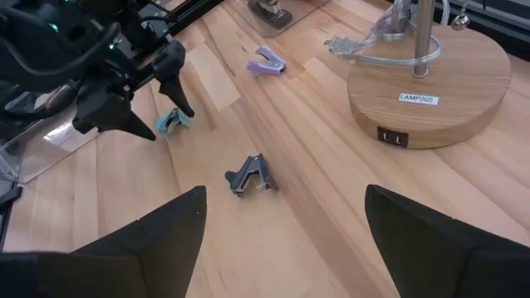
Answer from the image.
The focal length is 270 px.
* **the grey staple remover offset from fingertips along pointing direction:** 17.9 centimeters
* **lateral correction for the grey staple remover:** Left
